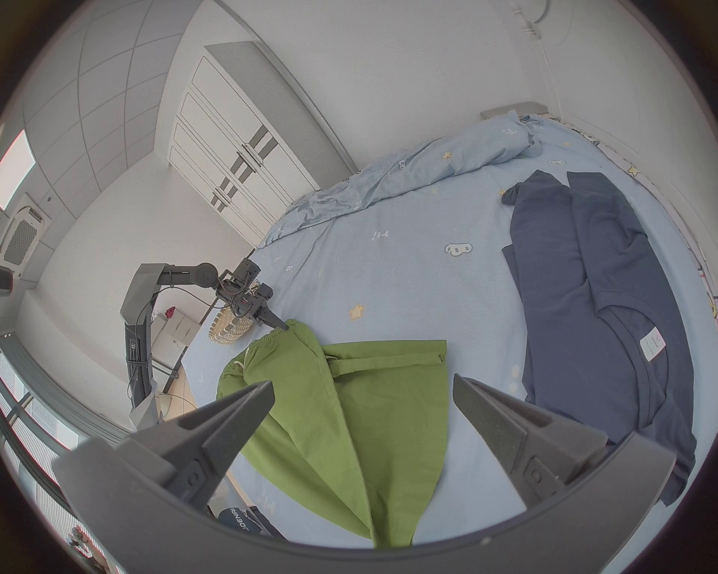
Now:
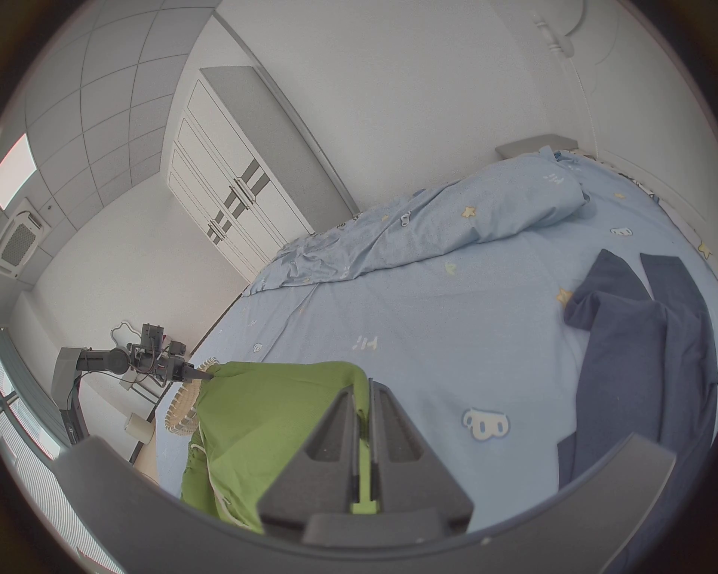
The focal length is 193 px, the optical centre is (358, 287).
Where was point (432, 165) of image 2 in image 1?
[424, 128]
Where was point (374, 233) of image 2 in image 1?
[379, 176]
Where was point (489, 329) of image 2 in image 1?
[457, 212]
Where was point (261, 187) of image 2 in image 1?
[269, 150]
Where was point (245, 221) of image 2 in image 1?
[252, 185]
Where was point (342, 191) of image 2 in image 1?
[342, 153]
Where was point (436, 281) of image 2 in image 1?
[425, 198]
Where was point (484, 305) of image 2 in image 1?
[455, 203]
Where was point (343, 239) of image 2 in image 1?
[352, 185]
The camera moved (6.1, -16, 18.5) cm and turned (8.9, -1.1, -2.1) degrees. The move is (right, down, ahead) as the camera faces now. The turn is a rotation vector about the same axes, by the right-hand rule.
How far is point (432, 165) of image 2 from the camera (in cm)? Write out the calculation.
In image 1: (424, 128)
Lens distortion: too large to triangulate
Depth ≈ 113.1 cm
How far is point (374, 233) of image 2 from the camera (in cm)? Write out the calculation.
In image 1: (379, 176)
Lens distortion: too large to triangulate
Depth ≈ 57.6 cm
